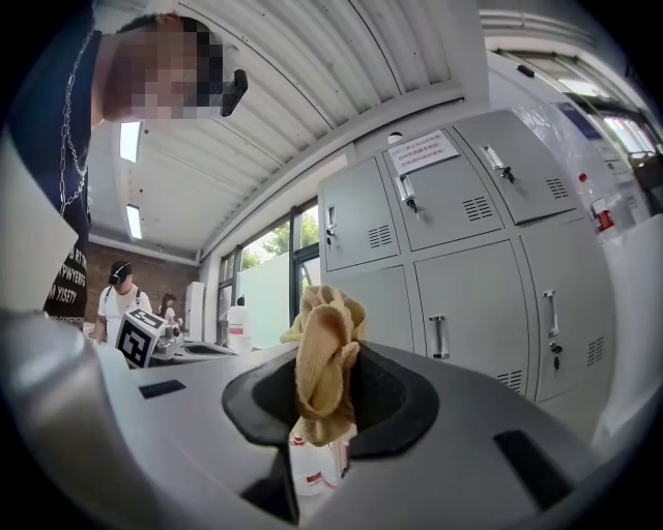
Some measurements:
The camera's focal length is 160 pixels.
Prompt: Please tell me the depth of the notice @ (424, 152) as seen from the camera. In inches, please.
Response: The distance between the lens and the notice @ (424, 152) is 16.8 in.

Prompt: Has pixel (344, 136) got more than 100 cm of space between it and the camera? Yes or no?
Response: Yes.

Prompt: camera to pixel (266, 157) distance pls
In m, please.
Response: Pixel (266, 157) has a depth from the camera of 1.550 m.

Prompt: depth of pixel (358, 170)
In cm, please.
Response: From the viewpoint of this photo, pixel (358, 170) is 57.8 cm away.

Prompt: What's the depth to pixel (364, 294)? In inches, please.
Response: From the viewpoint of this photo, pixel (364, 294) is 18.1 in away.

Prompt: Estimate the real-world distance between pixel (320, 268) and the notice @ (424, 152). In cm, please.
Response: The direct distance between pixel (320, 268) and the notice @ (424, 152) works out to 56.3 cm.

